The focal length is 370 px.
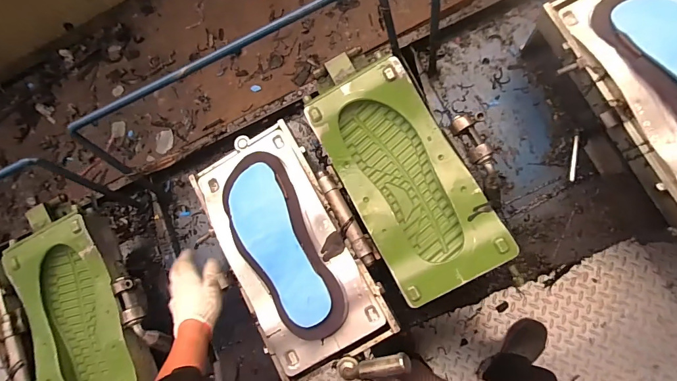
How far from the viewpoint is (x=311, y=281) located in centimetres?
54.8

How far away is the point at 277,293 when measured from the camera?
0.57 m

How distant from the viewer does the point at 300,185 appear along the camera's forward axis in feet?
1.95

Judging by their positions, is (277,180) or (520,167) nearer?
(277,180)

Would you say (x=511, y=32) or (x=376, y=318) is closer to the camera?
(x=376, y=318)

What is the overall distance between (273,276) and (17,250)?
0.53 metres

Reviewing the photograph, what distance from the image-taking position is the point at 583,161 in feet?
2.25

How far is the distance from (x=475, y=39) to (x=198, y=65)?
54.9 centimetres

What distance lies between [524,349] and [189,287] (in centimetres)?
122.4

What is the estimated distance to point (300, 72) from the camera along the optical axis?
84.5cm

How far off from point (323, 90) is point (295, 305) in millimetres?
359

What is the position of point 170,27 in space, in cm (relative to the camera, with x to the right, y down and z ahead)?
(-46.0, -44.5, 101.6)

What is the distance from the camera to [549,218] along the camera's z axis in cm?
68.5

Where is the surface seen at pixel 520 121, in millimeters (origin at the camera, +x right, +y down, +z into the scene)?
(354, -135, 724)

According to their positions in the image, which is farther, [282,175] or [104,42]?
[104,42]

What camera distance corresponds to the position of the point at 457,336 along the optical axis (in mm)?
1364

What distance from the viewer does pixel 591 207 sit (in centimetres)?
68.0

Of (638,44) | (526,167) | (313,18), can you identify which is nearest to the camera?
(638,44)

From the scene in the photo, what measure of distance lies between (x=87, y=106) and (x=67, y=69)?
0.384ft

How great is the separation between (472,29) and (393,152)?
1.204 ft

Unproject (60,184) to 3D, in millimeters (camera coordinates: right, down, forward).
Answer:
(-759, -15, 1013)

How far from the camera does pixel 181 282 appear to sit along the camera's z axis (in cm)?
63.4

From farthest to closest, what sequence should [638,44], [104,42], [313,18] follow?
[104,42] > [313,18] > [638,44]
